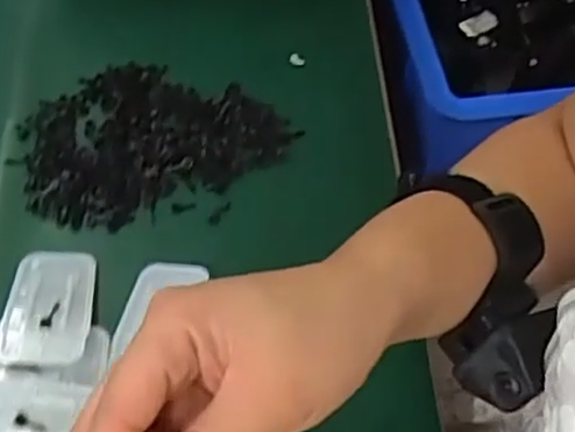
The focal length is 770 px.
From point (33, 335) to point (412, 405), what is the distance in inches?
7.73

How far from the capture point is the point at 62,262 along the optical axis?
42.7cm

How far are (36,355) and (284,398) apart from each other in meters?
0.19

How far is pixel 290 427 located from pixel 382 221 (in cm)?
9.8

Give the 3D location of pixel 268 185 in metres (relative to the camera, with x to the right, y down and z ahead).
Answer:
(-0.012, -0.019, 0.468)

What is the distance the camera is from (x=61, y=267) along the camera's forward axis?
0.42 metres

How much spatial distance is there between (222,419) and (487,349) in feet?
0.43

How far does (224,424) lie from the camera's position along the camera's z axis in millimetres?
246

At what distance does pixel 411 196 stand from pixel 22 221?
0.786 ft

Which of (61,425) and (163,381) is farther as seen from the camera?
(61,425)

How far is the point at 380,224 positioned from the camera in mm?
312

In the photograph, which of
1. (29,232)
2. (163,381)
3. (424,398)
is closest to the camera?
(163,381)

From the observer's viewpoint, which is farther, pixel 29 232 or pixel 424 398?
pixel 29 232

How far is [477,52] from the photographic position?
64.4 centimetres

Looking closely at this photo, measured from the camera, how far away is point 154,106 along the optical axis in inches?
19.02

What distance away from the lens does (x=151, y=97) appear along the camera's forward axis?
48.5cm

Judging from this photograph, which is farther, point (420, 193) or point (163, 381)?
point (420, 193)

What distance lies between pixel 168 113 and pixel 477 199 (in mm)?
220

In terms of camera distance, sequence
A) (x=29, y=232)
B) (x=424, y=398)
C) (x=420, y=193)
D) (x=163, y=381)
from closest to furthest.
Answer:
(x=163, y=381) < (x=420, y=193) < (x=424, y=398) < (x=29, y=232)

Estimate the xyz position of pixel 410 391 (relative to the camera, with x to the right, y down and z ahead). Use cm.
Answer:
(5.9, 8.6, 39.2)

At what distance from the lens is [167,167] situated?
464 mm

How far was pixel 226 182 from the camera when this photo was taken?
0.47 m

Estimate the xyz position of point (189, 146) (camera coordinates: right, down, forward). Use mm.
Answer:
(-62, -44, 475)
